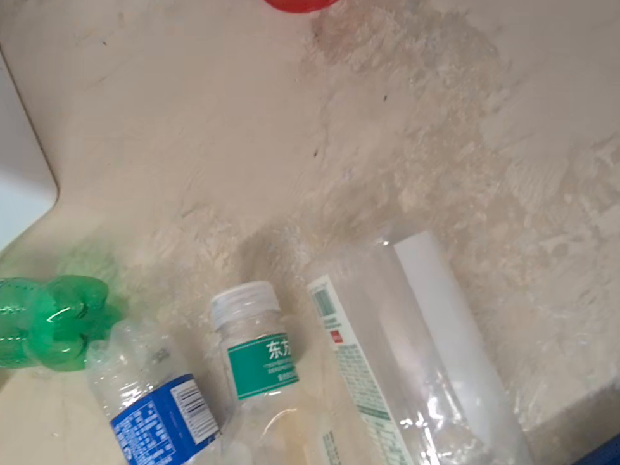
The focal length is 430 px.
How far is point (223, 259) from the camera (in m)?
0.30
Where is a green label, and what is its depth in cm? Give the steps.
Pixel: (264, 369)
Endpoints: (232, 374), (292, 358)
Span in the image = √((292 - 232)² + (374 - 358)²) = 62 px
True span ≈ 3.4 cm
Depth = focal length · true span / span in the image = 430 · 3.4 / 62 = 23.6 cm
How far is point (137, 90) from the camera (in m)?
0.34
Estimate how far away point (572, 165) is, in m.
0.24
